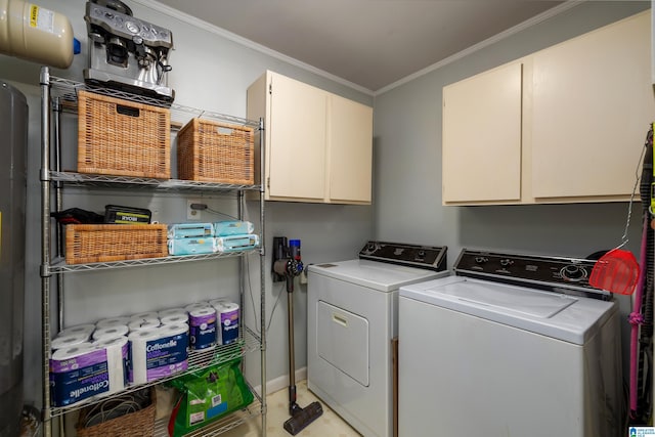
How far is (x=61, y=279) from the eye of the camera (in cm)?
139

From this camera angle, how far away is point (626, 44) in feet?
3.97

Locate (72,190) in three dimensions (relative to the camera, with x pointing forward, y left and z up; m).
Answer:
(1.43, 1.32, 0.14)

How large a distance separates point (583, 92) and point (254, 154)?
1.79 m

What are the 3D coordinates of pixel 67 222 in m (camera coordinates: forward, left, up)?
(1.21, 1.14, -0.02)

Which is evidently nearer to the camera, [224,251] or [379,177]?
[224,251]

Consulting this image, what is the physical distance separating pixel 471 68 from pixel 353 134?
3.32ft

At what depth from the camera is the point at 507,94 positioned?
1.55 m

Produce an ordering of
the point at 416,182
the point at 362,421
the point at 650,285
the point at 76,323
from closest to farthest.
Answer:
the point at 650,285, the point at 76,323, the point at 362,421, the point at 416,182

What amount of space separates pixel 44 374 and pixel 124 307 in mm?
506

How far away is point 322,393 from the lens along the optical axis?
2.04 m

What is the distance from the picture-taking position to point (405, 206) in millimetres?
2531

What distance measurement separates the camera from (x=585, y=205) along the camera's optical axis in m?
1.58

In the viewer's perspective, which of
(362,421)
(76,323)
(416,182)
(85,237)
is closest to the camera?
(85,237)

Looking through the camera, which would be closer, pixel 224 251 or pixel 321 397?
pixel 224 251

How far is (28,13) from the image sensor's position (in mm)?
1103

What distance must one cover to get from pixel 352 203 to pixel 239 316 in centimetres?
120

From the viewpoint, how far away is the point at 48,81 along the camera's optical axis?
1086mm

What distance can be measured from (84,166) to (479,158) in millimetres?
2008

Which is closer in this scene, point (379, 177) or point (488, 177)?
point (488, 177)

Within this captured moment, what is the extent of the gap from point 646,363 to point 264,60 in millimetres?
2846

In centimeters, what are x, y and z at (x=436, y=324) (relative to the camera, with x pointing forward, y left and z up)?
(135, -53, -52)

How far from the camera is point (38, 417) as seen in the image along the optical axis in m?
1.29
